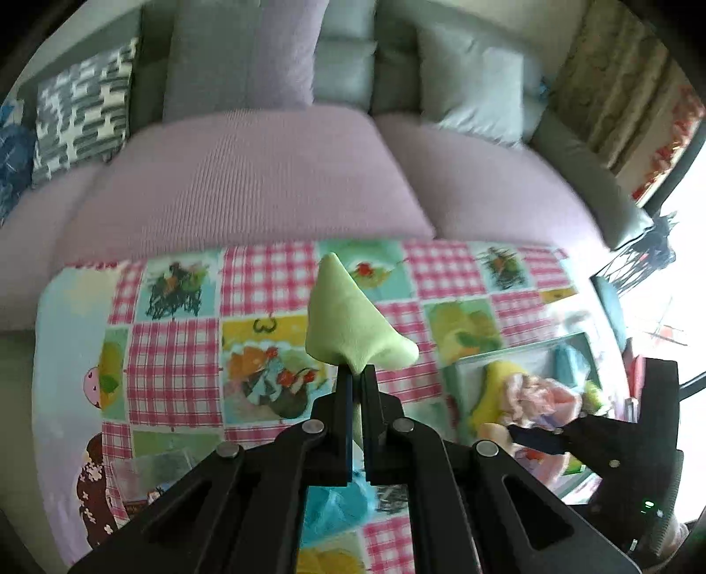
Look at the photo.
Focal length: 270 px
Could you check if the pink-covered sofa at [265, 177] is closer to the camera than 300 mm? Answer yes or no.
No.

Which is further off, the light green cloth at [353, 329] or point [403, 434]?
The light green cloth at [353, 329].

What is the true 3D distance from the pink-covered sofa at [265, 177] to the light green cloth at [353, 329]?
Around 430 mm.

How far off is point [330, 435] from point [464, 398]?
Close to 274 mm.

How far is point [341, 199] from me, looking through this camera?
Estimated at 440 mm.

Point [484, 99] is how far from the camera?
I'd say 589 mm.

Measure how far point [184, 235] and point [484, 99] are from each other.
Looks like 892 mm.

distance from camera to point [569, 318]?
It's about 392 mm away.

